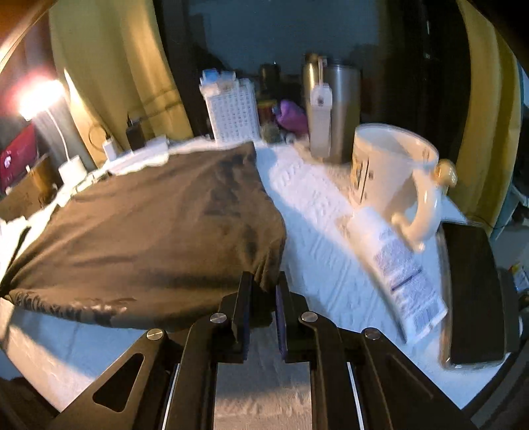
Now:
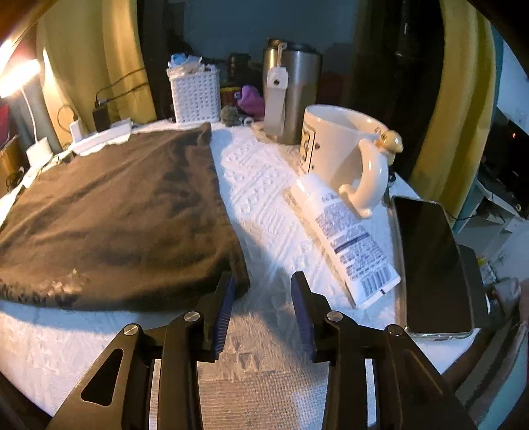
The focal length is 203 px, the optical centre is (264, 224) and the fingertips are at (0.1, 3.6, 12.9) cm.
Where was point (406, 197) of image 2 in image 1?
[453, 222]
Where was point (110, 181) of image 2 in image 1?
[155, 205]
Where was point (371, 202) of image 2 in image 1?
[425, 236]
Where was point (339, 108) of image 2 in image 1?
[388, 129]
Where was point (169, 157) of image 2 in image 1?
[217, 179]
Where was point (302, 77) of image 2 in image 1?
[345, 95]
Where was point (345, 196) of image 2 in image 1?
[398, 228]
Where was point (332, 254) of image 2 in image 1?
[387, 293]
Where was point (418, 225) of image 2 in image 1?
[466, 252]
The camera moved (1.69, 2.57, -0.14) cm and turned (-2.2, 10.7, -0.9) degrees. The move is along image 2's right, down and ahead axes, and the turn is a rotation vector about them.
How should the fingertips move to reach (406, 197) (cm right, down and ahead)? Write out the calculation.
Match in image 1: (453, 222)
Lens distortion: too large to triangulate
Depth by eye ≈ 20.0 cm
Right of the camera ≈ 17.1 cm
Down from the camera ≈ -3.2 cm
From the fingertips = (right, down, depth) − fingertips = (17.1, -3.2, 20.0) − (0.1, 3.6, 12.9) = (17.0, -6.8, 7.1) cm
Between the fingers? no
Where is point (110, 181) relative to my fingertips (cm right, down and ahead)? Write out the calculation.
Match in image 1: (155, 205)
Lens distortion: too large to triangulate
Depth by eye ≈ 22.3 cm
Right of the camera ≈ -21.8 cm
Down from the camera ≈ -6.1 cm
From the fingertips = (right, down, depth) − fingertips = (-21.8, -6.1, 22.3) − (0.1, 3.6, 12.9) = (-21.9, -9.7, 9.4) cm
Between the fingers? no
